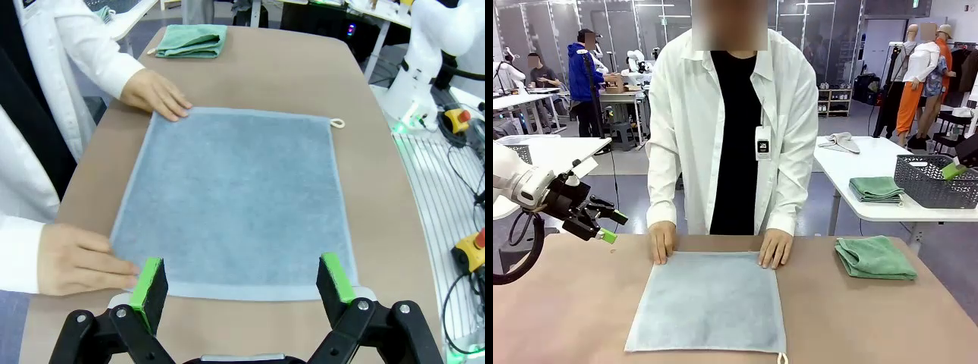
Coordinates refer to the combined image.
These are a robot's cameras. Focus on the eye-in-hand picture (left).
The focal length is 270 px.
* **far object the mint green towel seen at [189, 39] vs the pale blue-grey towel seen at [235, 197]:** The mint green towel.
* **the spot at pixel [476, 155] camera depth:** 72.5cm.
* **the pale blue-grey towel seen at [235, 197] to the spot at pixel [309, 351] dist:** 23.8cm.
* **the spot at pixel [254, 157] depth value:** 45.2cm.
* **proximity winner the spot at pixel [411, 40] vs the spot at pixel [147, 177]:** The spot at pixel [147, 177].
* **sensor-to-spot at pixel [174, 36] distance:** 66.8cm.
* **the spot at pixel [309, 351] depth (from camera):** 28.4cm.
